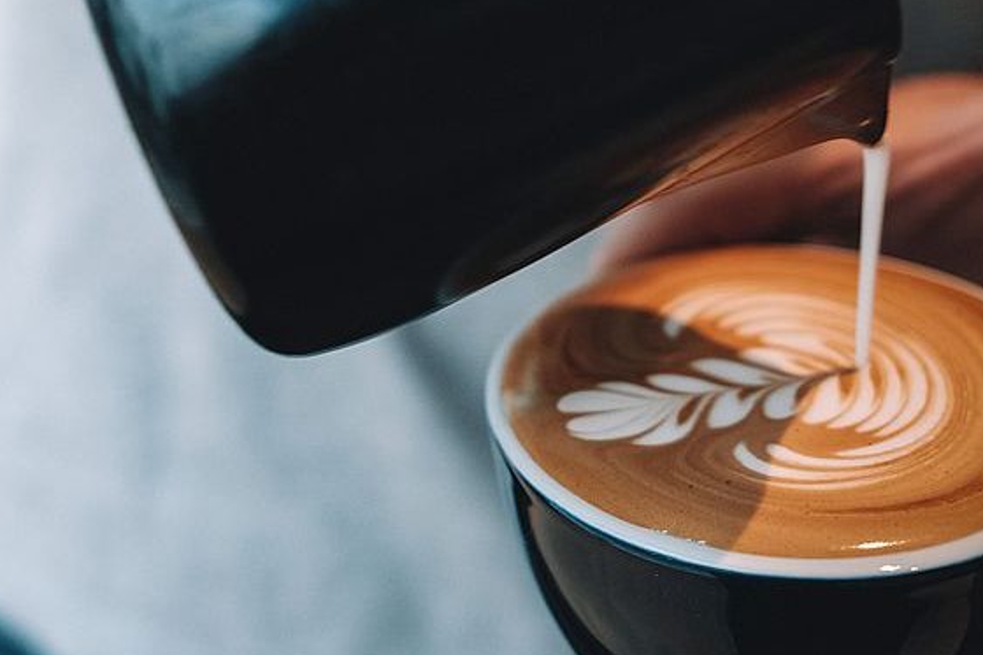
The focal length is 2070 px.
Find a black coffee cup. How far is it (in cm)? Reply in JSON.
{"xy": [771, 633], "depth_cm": 34.0}
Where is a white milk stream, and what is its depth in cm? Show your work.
Position in the image: (869, 244)
Endpoints: (861, 367), (880, 141)
Apparent span = √((880 - 861)² + (367 - 141)²) = 227 px
Physical span ≈ 4.2 cm
Distance = focal length × physical span / apparent span = 2070 × 4.2 / 227 = 38.3 cm
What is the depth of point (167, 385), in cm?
47.2
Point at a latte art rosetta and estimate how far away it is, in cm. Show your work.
Position in the image: (778, 388)
Endpoints: (564, 395), (950, 395)
Apparent span = 950 - 564 = 386 px
Physical span ≈ 7.2 cm
Distance = focal length × physical span / apparent span = 2070 × 7.2 / 386 = 38.6 cm
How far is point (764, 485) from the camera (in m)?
0.358
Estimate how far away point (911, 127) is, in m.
0.458
